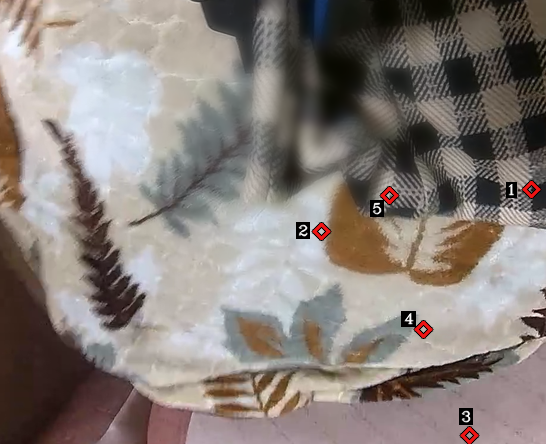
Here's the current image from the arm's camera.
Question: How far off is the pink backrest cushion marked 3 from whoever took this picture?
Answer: 0.244 meters.

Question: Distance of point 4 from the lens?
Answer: 0.268 meters.

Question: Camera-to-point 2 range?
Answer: 0.239 meters.

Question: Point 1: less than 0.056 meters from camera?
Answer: No.

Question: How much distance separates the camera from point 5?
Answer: 0.145 meters.

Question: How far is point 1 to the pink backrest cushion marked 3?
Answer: 0.242 meters.

